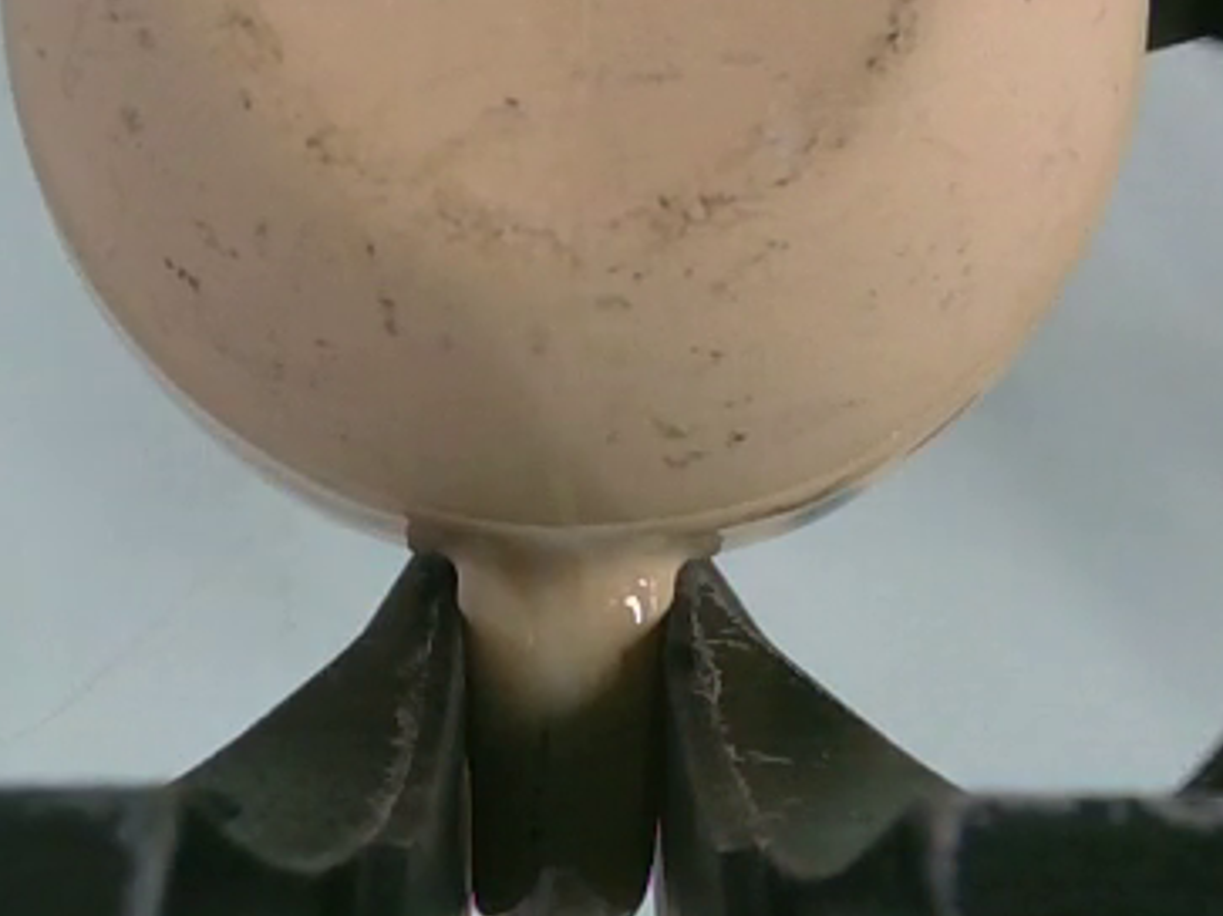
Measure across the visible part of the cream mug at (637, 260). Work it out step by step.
True size ~ 7.8 cm
Edge pixels: (75, 260), (1073, 260)
Apparent size = 1073 - 75 = 998 px
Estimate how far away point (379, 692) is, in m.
0.097
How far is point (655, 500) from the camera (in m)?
0.100
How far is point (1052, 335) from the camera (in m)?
0.565
